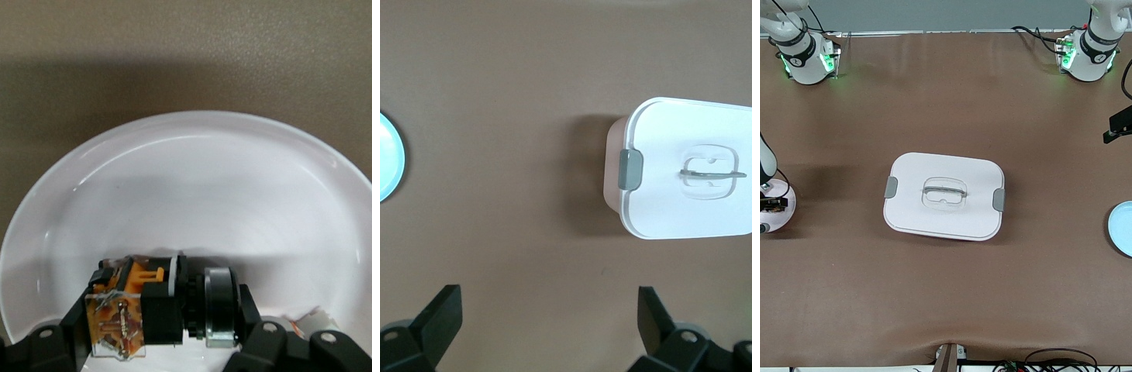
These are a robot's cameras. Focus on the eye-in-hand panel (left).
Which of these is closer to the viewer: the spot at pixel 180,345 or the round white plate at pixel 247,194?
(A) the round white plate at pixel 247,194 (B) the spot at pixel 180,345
A

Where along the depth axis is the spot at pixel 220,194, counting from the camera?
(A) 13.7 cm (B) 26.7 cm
A

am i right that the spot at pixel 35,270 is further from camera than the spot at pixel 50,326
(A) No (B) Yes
B

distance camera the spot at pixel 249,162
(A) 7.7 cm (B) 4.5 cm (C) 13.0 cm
C

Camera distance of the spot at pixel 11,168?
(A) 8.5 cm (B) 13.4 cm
B

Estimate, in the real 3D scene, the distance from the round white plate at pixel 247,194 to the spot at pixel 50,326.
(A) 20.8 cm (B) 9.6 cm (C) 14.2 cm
B

